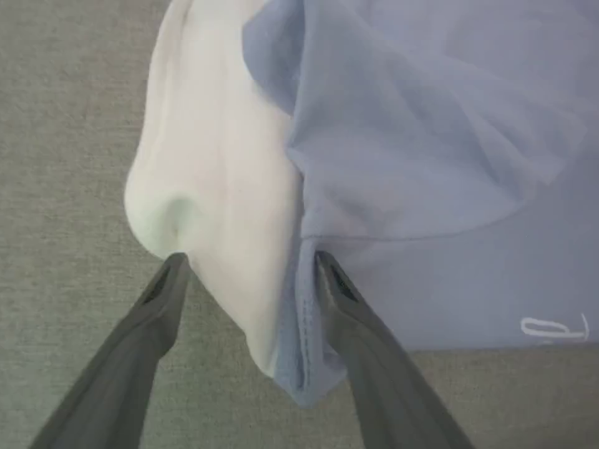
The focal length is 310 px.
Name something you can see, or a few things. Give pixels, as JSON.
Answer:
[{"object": "collar", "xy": [214, 162]}]

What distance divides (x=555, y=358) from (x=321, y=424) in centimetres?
12.2

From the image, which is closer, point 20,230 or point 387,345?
point 387,345

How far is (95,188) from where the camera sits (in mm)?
115

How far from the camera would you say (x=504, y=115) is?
170 millimetres

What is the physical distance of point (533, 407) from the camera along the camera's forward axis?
15.0 cm

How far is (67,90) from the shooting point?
0.407ft

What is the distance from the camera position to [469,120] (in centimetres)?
14.9

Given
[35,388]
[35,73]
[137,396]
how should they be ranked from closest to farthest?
[137,396] < [35,388] < [35,73]

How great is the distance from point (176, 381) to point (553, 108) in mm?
243

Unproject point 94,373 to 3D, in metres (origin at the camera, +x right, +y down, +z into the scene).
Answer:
(-0.042, 0.030, 0.056)

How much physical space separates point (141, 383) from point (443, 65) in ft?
0.646

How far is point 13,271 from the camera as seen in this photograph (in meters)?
0.102

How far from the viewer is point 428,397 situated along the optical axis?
6.1 centimetres

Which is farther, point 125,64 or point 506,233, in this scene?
point 506,233

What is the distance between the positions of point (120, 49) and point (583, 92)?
0.864 ft

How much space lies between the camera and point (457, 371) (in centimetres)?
14.2

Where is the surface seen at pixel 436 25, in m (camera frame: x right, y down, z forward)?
(0.077, -0.113, 0.183)
